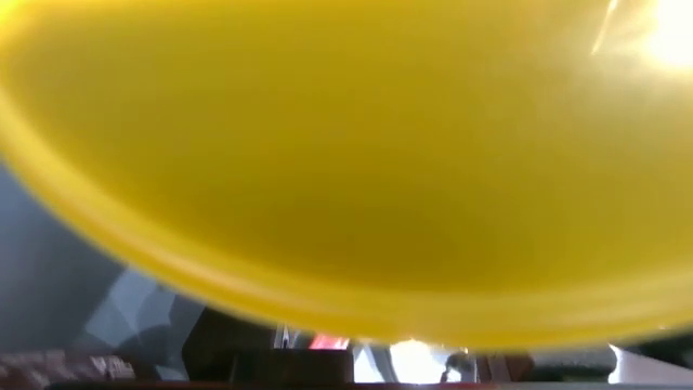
Q: What is the depth value of the spot at (134, 332)?
A: That's 21.2 centimetres.
Q: What is the depth value of the spot at (132, 326)?
A: That's 21.4 centimetres.
Q: What is the depth value of the spot at (149, 298)?
A: That's 21.9 centimetres.
Q: What is the depth value of the spot at (126, 286)?
A: That's 22.1 centimetres.
